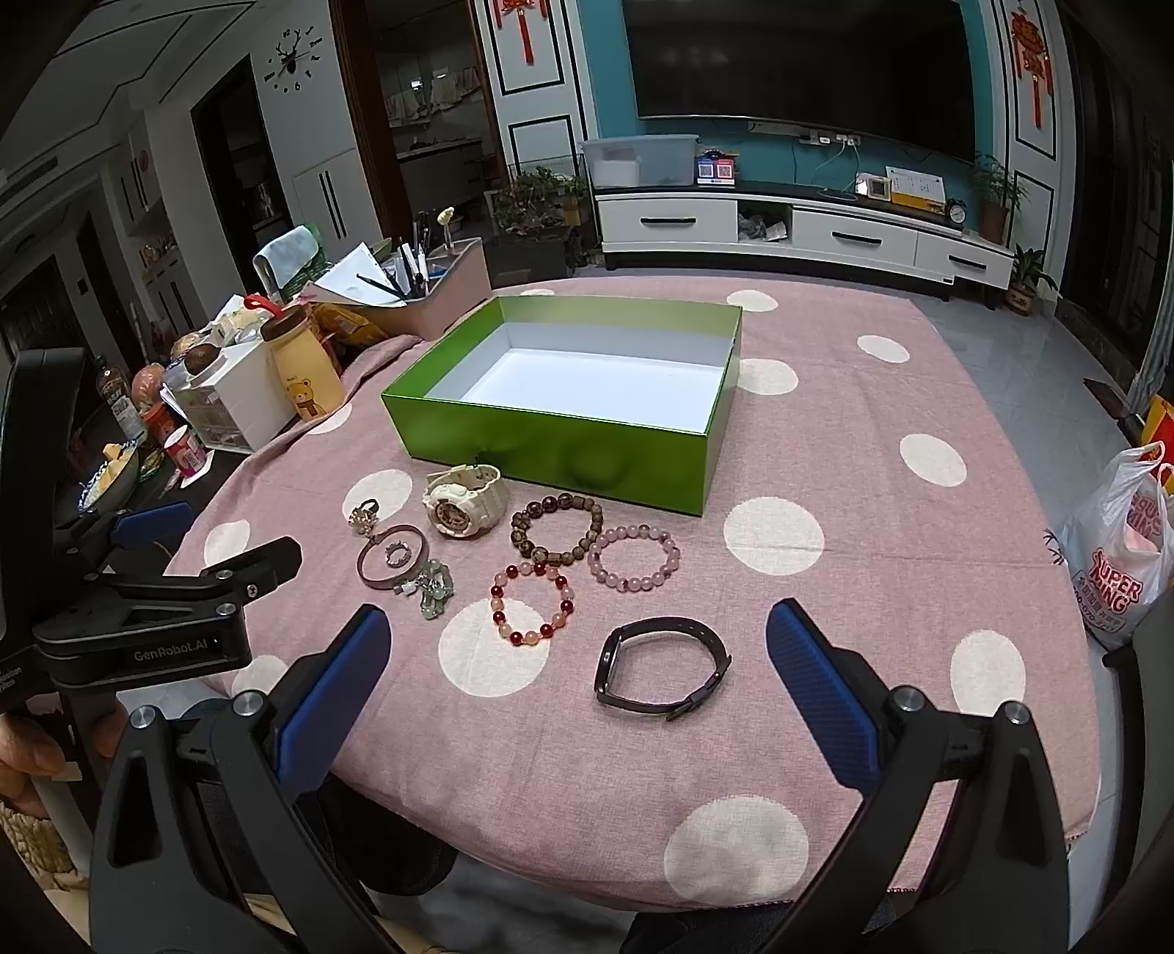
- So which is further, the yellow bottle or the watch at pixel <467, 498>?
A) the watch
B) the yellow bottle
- B
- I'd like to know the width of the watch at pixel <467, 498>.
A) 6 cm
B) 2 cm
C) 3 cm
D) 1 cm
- A
